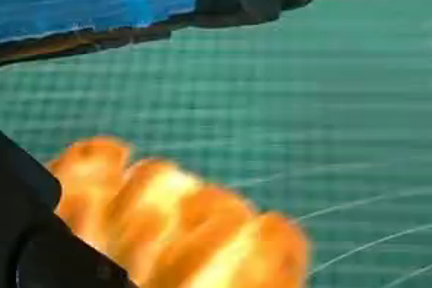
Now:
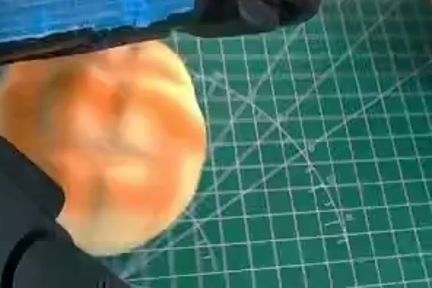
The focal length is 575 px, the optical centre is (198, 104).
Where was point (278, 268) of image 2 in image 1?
out of view
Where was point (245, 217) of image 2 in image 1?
out of view
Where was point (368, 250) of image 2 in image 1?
out of view
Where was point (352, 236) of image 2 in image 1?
out of view
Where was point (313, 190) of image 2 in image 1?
out of view
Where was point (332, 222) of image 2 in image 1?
out of view
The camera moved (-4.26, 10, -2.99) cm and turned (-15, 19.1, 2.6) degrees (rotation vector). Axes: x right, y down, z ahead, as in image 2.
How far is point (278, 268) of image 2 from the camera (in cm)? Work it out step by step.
In image 1: out of view, so can't triangulate
Estimated depth ≈ 20.7 cm
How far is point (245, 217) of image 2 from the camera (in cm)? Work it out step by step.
In image 1: out of view, so can't triangulate
Estimated depth ≈ 21.2 cm
